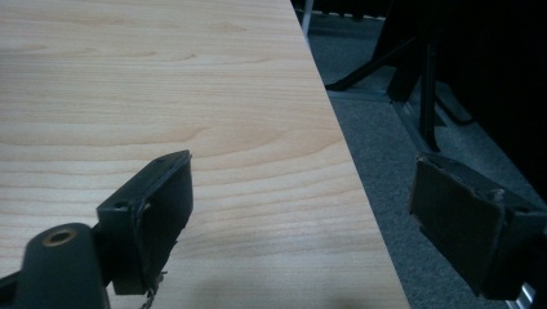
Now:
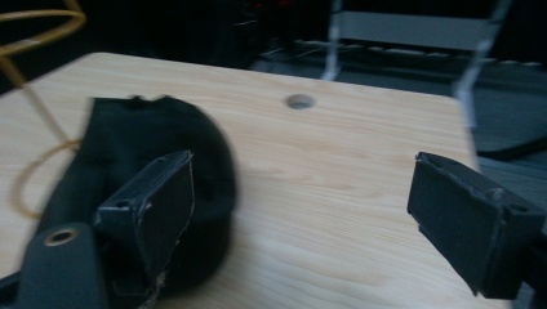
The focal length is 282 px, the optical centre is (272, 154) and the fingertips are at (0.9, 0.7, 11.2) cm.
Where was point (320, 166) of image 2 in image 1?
[111, 39]
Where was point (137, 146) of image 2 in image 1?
out of view
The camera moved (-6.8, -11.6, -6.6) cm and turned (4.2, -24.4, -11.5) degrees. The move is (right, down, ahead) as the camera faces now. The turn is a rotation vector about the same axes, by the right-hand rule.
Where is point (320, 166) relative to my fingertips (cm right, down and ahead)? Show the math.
Same point in image 1: (111, 39)
Lens distortion: small
Corrected for the turn = (111, 39) rotated by (-4.2, 24.4, 11.5) degrees = (267, 60)
Shift in y = 60 - 166 = -106 px
Pixels from centre = 60 - 154 = -94 px
Depth = (focal length * move down - pixels from centre * move ahead) / shift = (282 * (-11.6) - (-94) * (-6.6)) / (-106) = (-3271.2 - 620.4) / (-106) = -3891.6 / (-106) = 36.7 cm
Right of the camera = (x - centre x) * depth / focal length = (320 - 272) * 36.7 / 282 = 6.2 cm
Down from the camera = (y - centre y) * depth / focal length = (166 - 154) * 36.7 / 282 = 1.6 cm
From the fingertips = (right, down, depth) - fingertips = (6.2, 1.6, 36.7) - (0.9, 0.7, 11.2) = (5.3, 0.9, 25.5) cm
Between the fingers? no
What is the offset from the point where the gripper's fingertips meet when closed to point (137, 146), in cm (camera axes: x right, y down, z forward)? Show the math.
Same point in image 1: out of view, so can't triangulate
Depth by eye ≈ 19.0 cm
Right of the camera = (x - centre x) * depth / focal length = (137 - 272) * 19.0 / 282 = -9.1 cm
Down from the camera = (y - centre y) * depth / focal length = (146 - 154) * 19.0 / 282 = -0.5 cm
From the fingertips = (right, down, depth) - fingertips = (-9.1, -0.5, 19.0) - (0.9, 0.7, 11.2) = (-10.0, -1.2, 7.8) cm
Between the fingers? no
